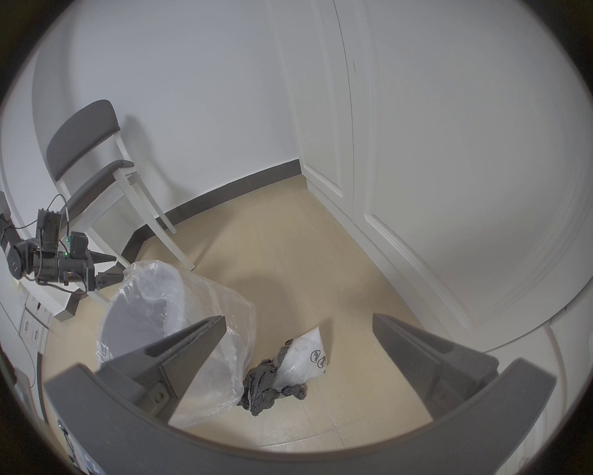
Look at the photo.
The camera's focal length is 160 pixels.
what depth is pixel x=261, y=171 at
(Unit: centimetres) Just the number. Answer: 83
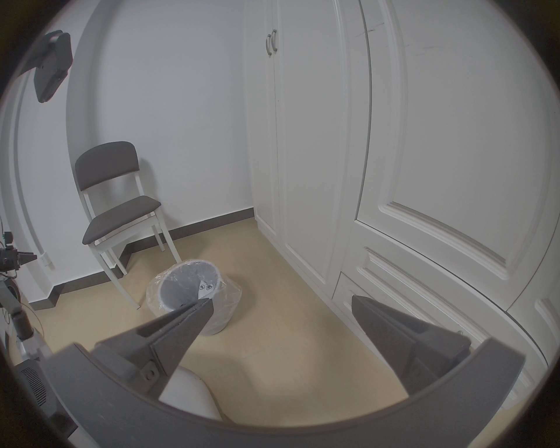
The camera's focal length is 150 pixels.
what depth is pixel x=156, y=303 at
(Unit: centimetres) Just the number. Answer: 36
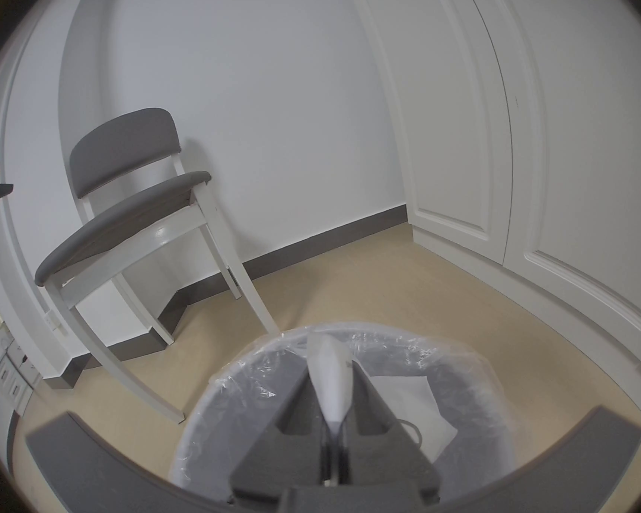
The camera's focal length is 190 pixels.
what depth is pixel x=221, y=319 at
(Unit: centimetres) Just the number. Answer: 65
